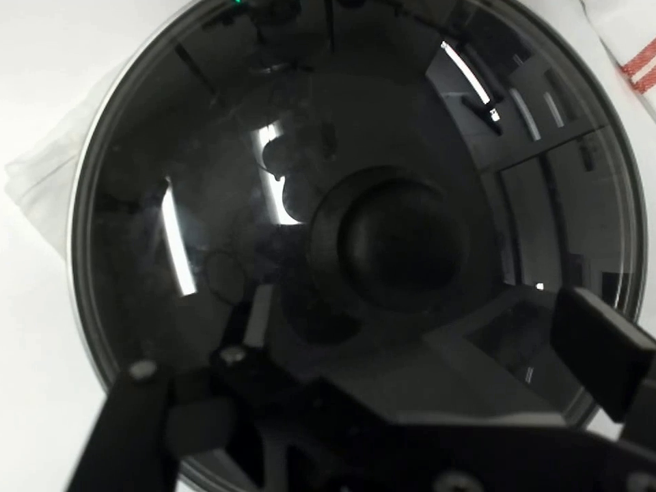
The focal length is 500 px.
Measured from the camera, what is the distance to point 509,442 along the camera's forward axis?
0.092 meters

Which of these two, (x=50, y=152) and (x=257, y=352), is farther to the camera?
(x=50, y=152)

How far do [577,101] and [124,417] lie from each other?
0.232 metres

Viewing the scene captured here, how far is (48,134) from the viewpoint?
28.9 cm

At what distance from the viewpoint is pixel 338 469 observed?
0.266ft

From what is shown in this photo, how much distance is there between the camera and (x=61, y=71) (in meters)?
0.291

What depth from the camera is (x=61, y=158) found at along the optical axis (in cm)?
28.6

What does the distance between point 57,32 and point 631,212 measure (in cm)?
32.2

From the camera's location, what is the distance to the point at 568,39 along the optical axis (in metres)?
0.347

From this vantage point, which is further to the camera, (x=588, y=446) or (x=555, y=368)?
(x=555, y=368)

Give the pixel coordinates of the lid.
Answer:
[190,150]

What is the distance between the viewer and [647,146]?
0.358 m

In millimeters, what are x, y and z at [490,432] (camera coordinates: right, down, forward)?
(31, 35, 95)

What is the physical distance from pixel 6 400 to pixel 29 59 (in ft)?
0.651

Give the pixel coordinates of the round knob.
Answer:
[406,239]

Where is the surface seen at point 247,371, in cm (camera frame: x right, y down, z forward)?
(-1.8, 2.8, 11.0)

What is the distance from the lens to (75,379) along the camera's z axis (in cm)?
29.3

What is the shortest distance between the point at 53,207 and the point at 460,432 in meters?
0.270

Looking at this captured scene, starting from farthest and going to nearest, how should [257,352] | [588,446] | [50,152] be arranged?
[50,152], [257,352], [588,446]
